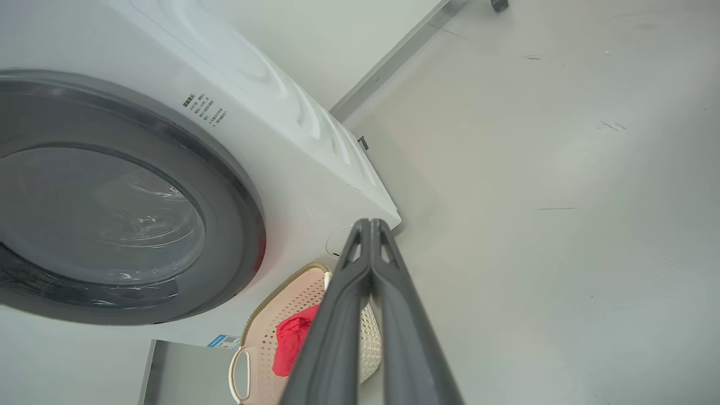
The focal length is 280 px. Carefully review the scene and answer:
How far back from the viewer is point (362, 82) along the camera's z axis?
3.097 ft

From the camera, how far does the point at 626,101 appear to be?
457 mm

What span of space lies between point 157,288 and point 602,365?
698 mm

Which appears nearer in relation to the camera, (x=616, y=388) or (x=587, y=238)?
(x=616, y=388)

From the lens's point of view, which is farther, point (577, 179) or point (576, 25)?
point (576, 25)

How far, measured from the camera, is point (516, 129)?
582mm

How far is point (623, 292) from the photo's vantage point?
335 mm

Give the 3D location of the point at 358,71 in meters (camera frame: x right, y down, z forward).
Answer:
(0.000, -0.423, 0.908)

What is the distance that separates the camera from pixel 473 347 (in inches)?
16.50

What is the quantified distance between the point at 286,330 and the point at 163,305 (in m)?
0.25

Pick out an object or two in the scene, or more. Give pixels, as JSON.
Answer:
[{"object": "basket", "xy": [276, 315]}]

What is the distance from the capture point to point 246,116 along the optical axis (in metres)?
0.37

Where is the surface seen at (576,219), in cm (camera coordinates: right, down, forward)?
(33.0, 2.9, 41.6)

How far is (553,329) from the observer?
0.36 meters

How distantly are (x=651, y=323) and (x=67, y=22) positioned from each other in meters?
0.71

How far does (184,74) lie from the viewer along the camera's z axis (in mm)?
315

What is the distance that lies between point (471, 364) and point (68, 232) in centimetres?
67.2

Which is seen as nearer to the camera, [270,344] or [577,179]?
[577,179]
